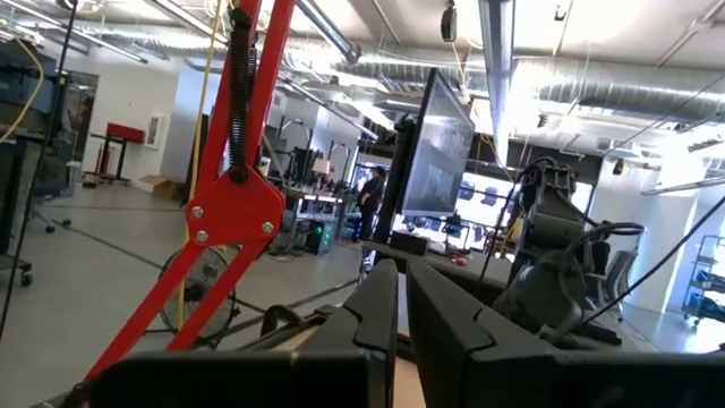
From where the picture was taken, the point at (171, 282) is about 0.21 m away.
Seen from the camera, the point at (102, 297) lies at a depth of 2.51 m.
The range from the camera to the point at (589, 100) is 3.86 m.
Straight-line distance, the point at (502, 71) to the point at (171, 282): 3.69 m.
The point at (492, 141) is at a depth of 5.35 m.
